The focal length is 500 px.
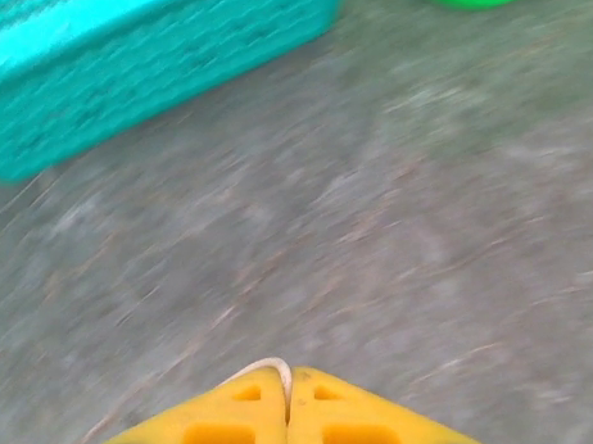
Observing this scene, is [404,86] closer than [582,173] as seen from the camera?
No

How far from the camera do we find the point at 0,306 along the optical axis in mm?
231

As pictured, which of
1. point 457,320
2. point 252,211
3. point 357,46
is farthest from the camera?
point 357,46

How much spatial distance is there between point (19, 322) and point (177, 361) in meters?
0.078

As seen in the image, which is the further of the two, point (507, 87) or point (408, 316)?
point (507, 87)

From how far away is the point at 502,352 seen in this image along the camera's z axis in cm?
20.4

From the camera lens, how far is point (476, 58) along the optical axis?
25.3cm

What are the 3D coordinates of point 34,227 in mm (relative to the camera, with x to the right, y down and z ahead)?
(-129, 3, 244)

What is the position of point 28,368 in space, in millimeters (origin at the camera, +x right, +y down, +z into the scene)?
(-118, 65, 220)

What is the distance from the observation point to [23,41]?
14.5 centimetres

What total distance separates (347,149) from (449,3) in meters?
0.101

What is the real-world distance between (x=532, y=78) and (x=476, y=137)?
44mm

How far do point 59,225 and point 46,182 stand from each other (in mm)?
26

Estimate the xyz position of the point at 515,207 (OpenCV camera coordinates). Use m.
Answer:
(0.098, -0.007, 0.224)

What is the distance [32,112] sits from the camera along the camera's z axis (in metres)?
0.195

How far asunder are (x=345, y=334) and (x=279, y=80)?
13.4 cm

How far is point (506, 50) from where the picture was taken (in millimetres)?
253

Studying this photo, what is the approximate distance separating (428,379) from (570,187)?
0.107 metres

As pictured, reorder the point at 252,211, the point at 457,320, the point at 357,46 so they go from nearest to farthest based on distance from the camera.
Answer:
the point at 457,320, the point at 252,211, the point at 357,46

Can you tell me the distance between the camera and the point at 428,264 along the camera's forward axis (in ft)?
0.718

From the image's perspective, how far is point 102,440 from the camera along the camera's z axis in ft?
0.678

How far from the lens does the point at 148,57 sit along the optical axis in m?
0.196

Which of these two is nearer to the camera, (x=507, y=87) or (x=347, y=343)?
(x=347, y=343)
